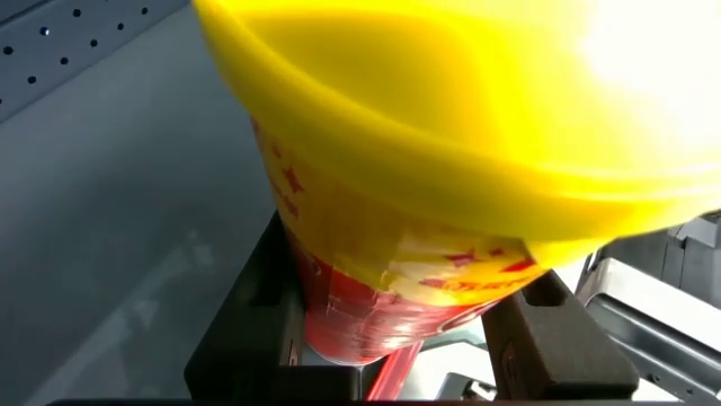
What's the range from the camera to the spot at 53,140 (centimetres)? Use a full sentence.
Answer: Seen from the camera, the spot at 53,140 lies at a depth of 25.2 cm.
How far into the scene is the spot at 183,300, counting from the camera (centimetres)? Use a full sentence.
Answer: Looking through the camera, the spot at 183,300 is about 21.7 cm away.
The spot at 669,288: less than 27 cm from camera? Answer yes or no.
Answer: No.
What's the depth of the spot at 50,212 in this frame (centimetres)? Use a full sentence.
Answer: In this image, the depth of the spot at 50,212 is roughly 23.0 cm.
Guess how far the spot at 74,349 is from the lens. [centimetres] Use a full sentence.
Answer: Along the camera's viewing axis, the spot at 74,349 is 19.7 cm out.
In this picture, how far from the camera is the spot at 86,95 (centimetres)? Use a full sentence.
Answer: From the look of it, the spot at 86,95 is 27.1 cm from the camera.
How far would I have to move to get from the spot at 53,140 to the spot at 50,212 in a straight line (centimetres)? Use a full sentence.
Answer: The estimated distance from the spot at 50,212 to the spot at 53,140 is 5.7 cm.
